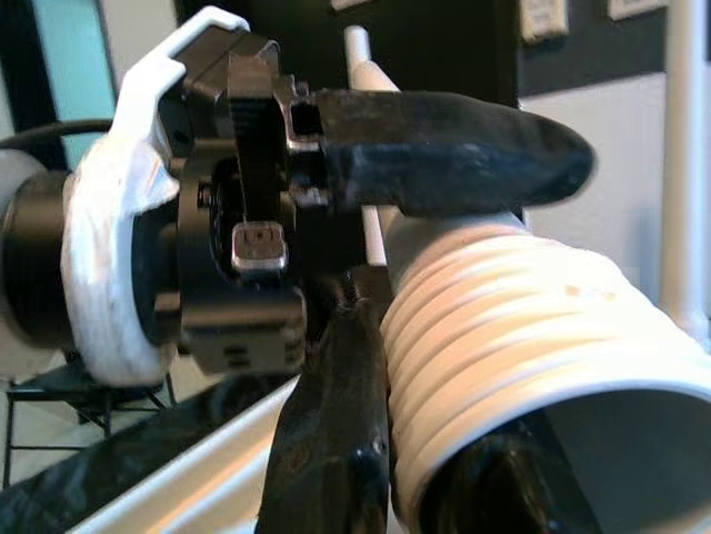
<question>Is the ribbed end itself located at (500, 324) less than 10 cm out from the lens? True or false?</question>
<answer>true</answer>
<question>Is pixel (150, 116) less than 29 cm out from the lens? True or false?</question>
<answer>true</answer>
<question>Is pixel (443, 330) less than 20 cm out from the lens? True or false?</question>
<answer>true</answer>
<question>Is pixel (182, 340) less than 5 cm out from the lens? True or false?</question>
<answer>false</answer>
